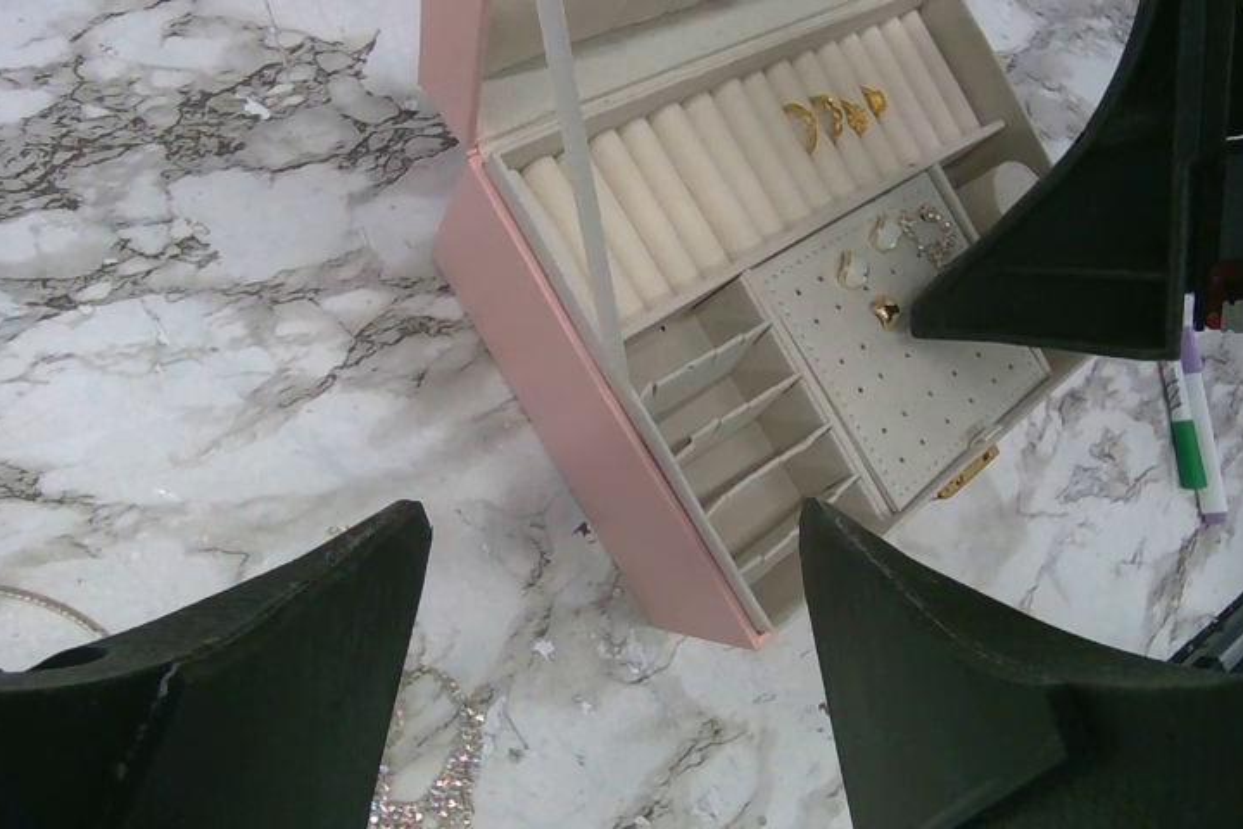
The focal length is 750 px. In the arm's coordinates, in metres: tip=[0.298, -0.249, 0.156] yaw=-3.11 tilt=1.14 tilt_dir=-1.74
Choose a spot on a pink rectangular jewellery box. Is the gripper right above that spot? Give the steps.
Pink rectangular jewellery box: at (765, 349)
Where the gripper would land: (472, 553)
Offset right in the picture ≈ 0.081 m
Offset up in the picture ≈ 0.066 m
Picture right, in the arm's axes = (cos(yaw), sin(yaw)) = (cos(-3.11), sin(-3.11)) = (-1.000, -0.032)
Picture up, in the arm's axes = (-sin(yaw), cos(yaw)) = (0.032, -1.000)
Move = offset right × picture right + offset up × picture up = 0.081 × (-1.000, -0.032) + 0.066 × (0.032, -1.000) = (-0.079, -0.069) m
Target = tip + move = (0.298, -0.249) + (-0.079, -0.069) = (0.219, -0.318) m
Distance to move = √((-0.079)² + (-0.069)²) = 0.105 m
Lined up (within 0.02 m)? 0.105 ≥ 0.02, so no
